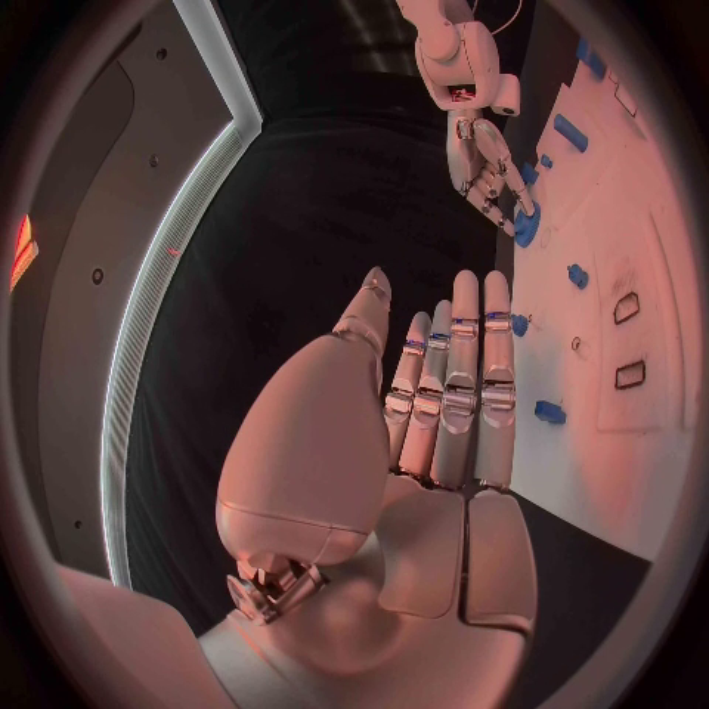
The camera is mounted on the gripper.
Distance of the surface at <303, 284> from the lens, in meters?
It's 0.631 meters away.

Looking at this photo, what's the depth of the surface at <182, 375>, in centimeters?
About 64.8 centimeters from the camera.

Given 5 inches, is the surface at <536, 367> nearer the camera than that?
no

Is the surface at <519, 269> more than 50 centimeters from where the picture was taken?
no

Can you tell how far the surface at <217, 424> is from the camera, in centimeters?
I'd say 58.0 centimeters.

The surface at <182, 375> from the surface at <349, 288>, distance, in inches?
Looks like 29.6 inches.

